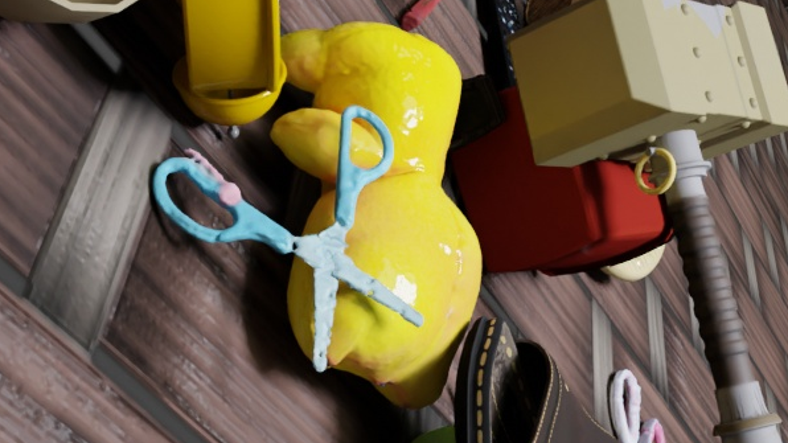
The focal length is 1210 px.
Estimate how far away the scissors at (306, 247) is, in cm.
54.8
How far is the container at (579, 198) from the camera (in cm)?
87.9
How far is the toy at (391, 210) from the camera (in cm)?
62.6
